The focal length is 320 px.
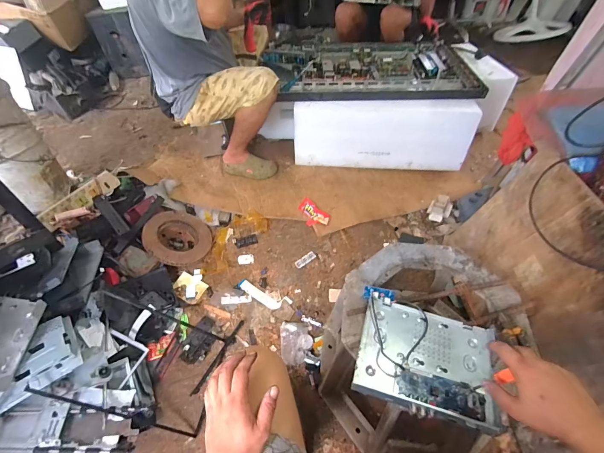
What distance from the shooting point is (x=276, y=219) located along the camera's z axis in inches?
53.05

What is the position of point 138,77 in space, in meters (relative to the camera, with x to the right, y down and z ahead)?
(-1.248, -1.134, 2.419)

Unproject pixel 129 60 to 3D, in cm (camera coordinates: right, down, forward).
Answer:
(-126.1, -121.4, 231.6)

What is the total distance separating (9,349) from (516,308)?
1185 mm

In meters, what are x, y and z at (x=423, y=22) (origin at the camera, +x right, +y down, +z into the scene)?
(0.752, -1.263, 1.965)

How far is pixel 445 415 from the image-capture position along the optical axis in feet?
1.788

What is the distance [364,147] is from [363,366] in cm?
115.3

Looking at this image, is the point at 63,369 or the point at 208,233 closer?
the point at 63,369

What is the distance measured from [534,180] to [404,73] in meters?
0.849

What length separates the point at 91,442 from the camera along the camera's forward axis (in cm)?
76.8

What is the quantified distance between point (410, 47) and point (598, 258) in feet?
4.843

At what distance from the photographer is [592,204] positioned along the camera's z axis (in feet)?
2.651

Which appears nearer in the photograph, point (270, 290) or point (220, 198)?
point (270, 290)

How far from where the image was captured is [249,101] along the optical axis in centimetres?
127.7

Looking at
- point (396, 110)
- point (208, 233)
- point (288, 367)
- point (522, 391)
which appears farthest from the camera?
point (396, 110)

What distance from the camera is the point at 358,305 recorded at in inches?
28.69

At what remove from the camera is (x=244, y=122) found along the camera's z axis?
4.347 feet

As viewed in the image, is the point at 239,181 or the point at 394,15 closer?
the point at 239,181

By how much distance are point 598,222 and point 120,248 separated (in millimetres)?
1436

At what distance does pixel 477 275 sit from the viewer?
766mm

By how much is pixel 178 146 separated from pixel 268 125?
1.624 feet

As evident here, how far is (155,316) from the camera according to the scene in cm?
104.0

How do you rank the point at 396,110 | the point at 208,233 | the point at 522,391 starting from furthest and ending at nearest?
the point at 396,110 > the point at 208,233 > the point at 522,391
